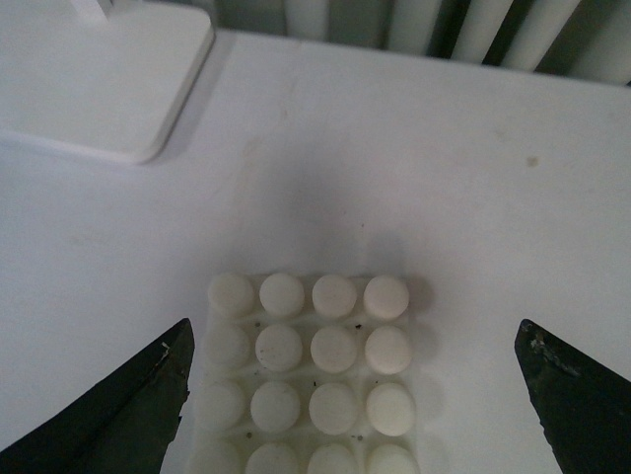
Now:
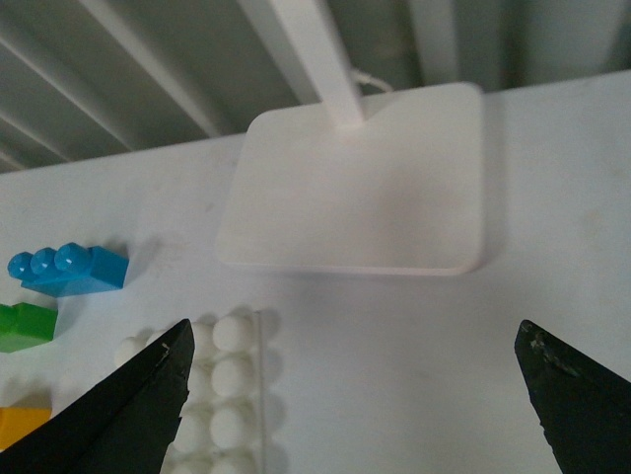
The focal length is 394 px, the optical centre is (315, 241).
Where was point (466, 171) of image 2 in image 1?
[170, 80]
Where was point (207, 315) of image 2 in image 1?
out of view
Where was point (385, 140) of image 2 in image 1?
[118, 38]
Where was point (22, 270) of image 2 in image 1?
out of view
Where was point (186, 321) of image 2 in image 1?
on the gripper
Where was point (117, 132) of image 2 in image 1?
out of view
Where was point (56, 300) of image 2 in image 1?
out of view
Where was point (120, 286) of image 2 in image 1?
out of view
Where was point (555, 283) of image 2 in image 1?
[205, 184]
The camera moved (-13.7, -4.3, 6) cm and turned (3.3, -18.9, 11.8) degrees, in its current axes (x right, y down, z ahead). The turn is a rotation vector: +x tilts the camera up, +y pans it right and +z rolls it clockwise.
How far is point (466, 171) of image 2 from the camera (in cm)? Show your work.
Same point in image 1: (170, 80)
Lens distortion: small
With the camera's turn undone = (170, 80) rotated by (-3.3, 18.9, -11.8) degrees = (282, 133)
Disparity in x = 282 − 466 = -184 px
Pixels from centre = 282 − 315 = -33 px
Depth = (focal length × move right − pixels from centre × move ahead) ÷ disparity = (394 × (-13.7) − (-33) × 6) ÷ (-184) = (-5397.8 − (-198)) ÷ (-184) = -5199.8 ÷ (-184) = 28.3 cm
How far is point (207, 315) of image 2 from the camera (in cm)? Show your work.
Same point in image 1: out of view, so can't triangulate
Depth by eye ≈ 33.7 cm
